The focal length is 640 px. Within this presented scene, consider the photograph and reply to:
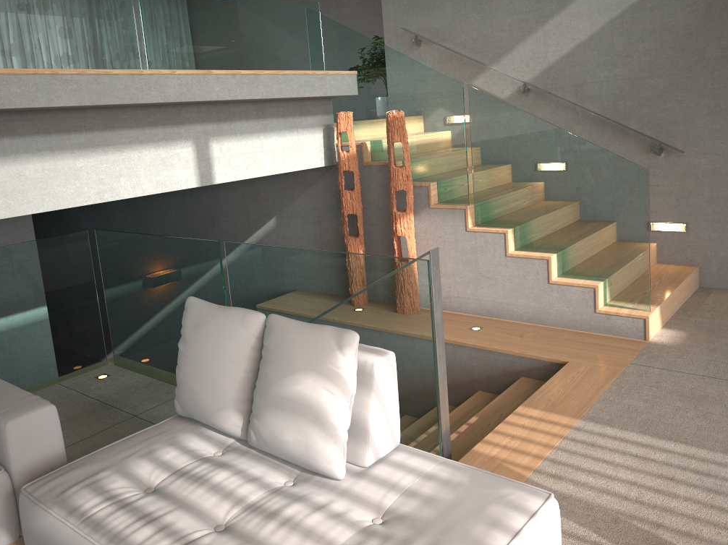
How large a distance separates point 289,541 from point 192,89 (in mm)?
2950

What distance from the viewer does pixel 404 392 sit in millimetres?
2924

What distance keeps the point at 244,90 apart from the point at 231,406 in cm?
251

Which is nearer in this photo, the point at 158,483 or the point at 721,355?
the point at 158,483

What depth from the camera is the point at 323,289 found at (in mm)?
3098

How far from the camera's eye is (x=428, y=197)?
5.03 m

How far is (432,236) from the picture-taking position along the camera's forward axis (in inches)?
200

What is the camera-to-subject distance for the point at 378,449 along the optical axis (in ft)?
7.62

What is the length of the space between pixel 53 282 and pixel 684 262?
15.8 feet

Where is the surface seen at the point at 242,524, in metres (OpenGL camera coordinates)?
(-0.37, -0.77, -2.02)

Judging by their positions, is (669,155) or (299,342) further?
(669,155)

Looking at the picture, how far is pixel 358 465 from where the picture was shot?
7.57 feet

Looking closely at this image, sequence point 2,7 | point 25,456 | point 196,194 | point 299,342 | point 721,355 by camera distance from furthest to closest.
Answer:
point 196,194 → point 721,355 → point 2,7 → point 25,456 → point 299,342

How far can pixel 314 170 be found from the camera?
18.8ft

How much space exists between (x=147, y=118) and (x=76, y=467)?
7.90 feet

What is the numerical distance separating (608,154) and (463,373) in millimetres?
1780

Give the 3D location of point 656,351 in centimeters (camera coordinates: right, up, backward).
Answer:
(183, -49, -405)

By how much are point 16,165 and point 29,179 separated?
0.10 m

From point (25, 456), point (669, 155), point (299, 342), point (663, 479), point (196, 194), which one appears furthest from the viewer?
point (196, 194)

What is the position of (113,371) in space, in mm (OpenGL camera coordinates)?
(-1725, -677, -4476)

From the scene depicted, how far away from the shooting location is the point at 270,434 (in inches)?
92.0

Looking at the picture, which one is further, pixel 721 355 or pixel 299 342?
pixel 721 355

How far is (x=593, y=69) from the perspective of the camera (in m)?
5.34
